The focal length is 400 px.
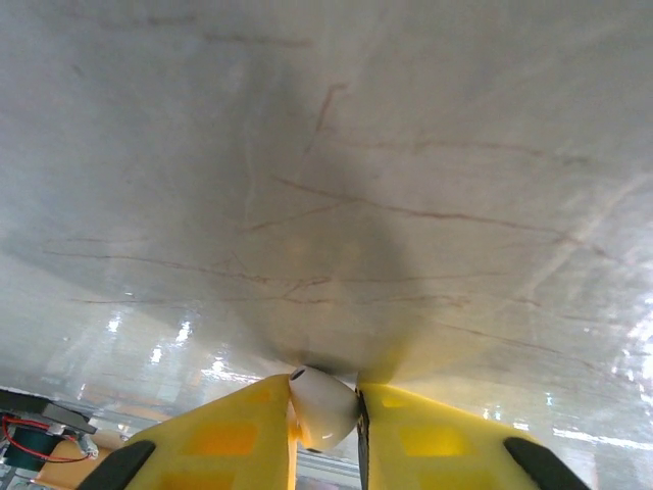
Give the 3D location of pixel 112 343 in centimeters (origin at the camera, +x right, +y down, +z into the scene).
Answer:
(-5.7, 2.6, 10.9)

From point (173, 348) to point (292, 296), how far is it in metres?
0.053

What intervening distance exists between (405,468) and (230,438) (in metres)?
0.031

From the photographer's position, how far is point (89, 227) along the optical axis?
0.185 feet

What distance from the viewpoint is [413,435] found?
0.227 feet

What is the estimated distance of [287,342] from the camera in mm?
78

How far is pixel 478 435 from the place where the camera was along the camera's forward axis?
6.4cm

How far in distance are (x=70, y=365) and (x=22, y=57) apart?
0.498ft

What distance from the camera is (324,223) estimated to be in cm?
4.4

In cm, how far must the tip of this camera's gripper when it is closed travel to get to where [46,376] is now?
16.4

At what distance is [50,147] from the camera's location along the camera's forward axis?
44 mm

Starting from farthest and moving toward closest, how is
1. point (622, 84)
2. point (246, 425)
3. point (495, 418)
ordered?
point (495, 418) > point (246, 425) > point (622, 84)

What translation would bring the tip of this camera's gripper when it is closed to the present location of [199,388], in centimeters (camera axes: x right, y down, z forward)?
(-4.3, 1.3, 4.2)

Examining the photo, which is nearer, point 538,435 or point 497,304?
point 497,304

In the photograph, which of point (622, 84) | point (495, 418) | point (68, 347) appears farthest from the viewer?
point (68, 347)

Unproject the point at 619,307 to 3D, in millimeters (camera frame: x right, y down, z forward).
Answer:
(34, 7, 45)

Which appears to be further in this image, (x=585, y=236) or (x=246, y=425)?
(x=246, y=425)

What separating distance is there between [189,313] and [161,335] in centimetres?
2.1

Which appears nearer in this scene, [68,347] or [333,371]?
[333,371]

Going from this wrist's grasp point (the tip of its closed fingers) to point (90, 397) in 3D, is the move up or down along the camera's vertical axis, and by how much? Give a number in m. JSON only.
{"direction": "down", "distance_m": 0.049}

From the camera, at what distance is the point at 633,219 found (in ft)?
0.113

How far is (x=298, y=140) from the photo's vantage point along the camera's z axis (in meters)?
0.035

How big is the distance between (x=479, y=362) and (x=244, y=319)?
4.1 centimetres

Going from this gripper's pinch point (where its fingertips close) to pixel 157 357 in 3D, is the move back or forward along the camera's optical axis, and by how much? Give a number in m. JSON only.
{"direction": "forward", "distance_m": 0.018}

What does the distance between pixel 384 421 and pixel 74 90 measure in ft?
0.212

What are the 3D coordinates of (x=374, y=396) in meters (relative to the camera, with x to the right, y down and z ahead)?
(0.010, 0.029, 0.078)

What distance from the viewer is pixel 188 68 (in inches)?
1.24
